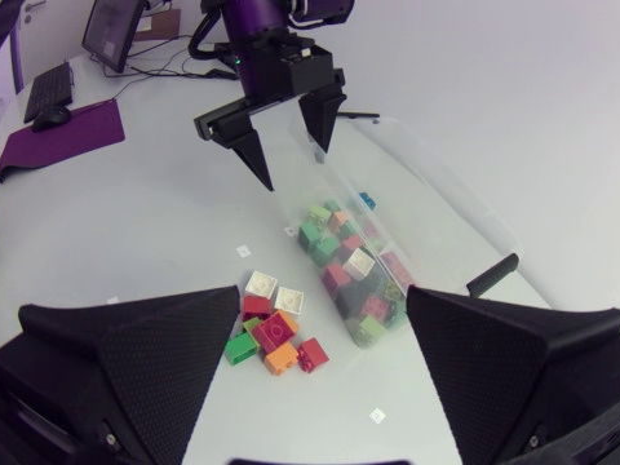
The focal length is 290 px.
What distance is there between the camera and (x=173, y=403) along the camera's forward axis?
0.06 metres

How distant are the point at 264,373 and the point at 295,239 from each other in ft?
0.69

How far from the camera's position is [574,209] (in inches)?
15.72

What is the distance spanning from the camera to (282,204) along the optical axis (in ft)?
1.62

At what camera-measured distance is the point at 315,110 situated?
0.29 m

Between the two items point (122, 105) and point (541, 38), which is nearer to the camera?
point (541, 38)

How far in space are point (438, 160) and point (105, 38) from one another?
3.471ft

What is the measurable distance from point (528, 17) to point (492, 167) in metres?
0.34

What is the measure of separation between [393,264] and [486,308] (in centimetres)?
16.8

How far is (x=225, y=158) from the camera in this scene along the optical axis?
543 millimetres

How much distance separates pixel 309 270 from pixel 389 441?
0.837 ft

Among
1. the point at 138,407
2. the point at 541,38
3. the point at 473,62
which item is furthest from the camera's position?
the point at 473,62

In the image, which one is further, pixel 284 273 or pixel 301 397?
pixel 284 273

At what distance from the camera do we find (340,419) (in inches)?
11.17

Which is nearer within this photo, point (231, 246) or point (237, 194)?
point (231, 246)

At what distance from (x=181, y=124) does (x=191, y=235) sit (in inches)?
13.07

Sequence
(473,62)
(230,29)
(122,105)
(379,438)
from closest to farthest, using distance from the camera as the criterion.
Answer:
(230,29), (379,438), (473,62), (122,105)

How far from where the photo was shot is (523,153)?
45.5 cm

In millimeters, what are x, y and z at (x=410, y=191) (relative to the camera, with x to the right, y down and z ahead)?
(139, -56, 389)

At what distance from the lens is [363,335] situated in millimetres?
330

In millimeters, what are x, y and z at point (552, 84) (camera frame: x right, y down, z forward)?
(444, -269, 351)

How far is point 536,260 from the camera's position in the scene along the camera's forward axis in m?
0.50

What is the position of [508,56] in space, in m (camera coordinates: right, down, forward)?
(0.382, -0.340, 0.397)
